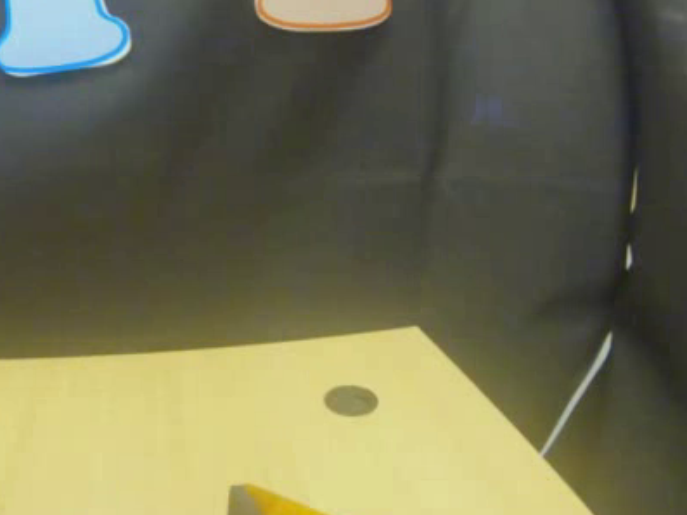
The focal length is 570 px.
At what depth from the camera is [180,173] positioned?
539mm

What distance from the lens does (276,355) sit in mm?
614

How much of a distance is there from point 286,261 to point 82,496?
355 mm

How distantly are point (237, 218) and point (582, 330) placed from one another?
0.48m

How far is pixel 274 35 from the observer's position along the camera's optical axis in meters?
0.51

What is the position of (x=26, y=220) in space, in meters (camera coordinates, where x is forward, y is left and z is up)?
(0.516, 0.332, 0.047)

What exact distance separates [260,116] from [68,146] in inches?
7.86

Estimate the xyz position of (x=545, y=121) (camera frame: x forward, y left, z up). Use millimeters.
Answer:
(605, -249, 169)

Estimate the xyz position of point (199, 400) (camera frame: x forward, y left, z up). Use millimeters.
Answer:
(514, 134, -159)

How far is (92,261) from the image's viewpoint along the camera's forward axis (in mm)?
551

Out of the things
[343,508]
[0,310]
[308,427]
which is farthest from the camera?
[0,310]

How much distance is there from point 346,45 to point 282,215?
0.701 ft

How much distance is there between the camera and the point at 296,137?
22.00 inches

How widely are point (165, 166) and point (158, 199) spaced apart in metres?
0.04

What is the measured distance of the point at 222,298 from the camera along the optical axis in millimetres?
608

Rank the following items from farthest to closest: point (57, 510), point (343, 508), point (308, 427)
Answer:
point (308, 427), point (343, 508), point (57, 510)

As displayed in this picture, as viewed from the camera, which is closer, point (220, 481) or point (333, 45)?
point (220, 481)

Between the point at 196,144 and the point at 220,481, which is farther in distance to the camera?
the point at 196,144

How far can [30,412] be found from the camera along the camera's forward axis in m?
0.46

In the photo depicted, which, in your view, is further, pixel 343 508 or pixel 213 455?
pixel 213 455

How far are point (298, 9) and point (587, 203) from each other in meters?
0.42

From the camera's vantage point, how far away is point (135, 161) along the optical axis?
0.52m

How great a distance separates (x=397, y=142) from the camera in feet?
1.94
